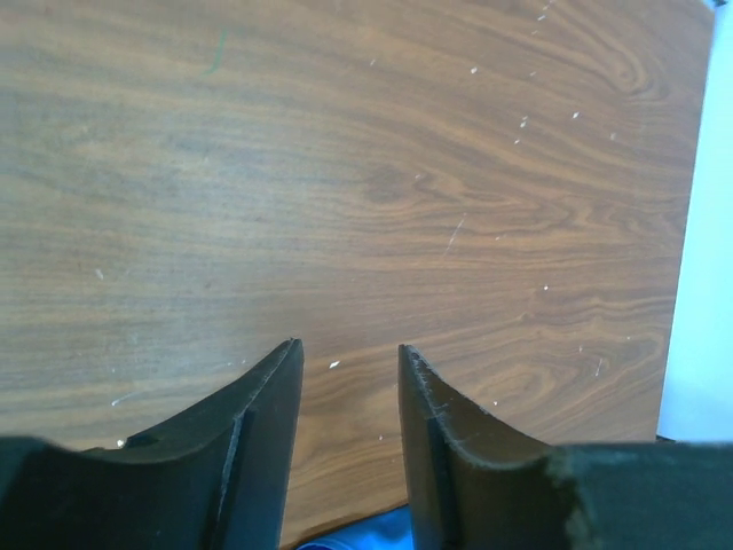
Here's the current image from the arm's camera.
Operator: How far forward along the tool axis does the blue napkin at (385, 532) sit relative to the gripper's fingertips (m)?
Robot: About 0.010 m.
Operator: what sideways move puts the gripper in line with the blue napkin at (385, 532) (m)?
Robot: Right: 0.018 m.
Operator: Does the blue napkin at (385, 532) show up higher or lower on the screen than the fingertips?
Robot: Lower.
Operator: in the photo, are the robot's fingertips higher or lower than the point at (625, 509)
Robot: Higher.
